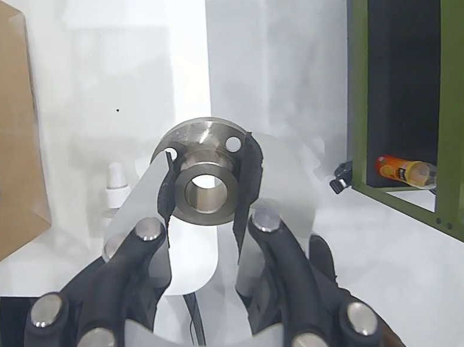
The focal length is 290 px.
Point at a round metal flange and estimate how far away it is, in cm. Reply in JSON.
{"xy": [206, 146], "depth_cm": 13.0}
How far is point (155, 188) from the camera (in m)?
0.11
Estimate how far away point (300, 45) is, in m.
0.85
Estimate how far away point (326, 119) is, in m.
0.87
